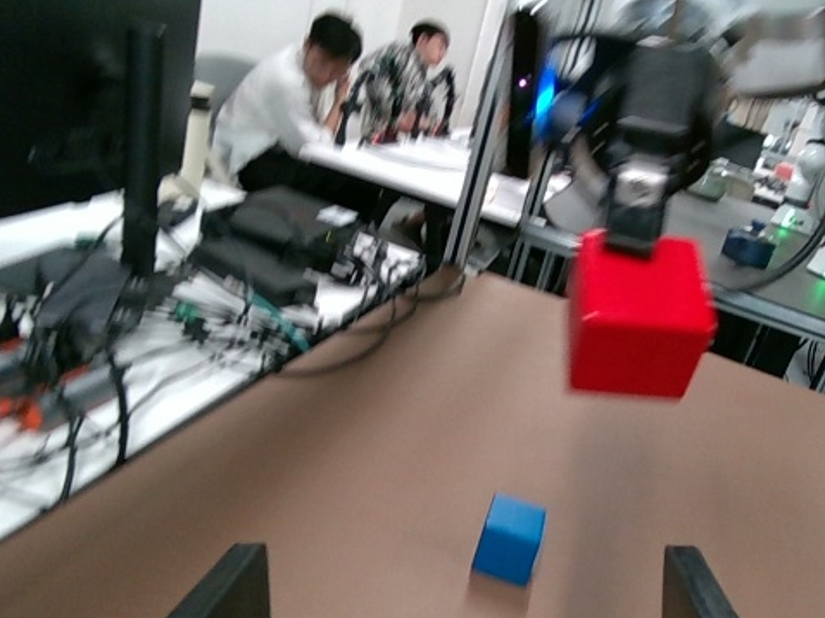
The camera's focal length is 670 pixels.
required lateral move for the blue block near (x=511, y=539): right
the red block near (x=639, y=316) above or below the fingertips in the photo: above
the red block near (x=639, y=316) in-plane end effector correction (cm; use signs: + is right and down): (8, -4)
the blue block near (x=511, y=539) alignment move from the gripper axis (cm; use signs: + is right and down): (1, 17)
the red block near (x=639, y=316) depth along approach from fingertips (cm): 19
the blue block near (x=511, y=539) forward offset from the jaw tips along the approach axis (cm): 39
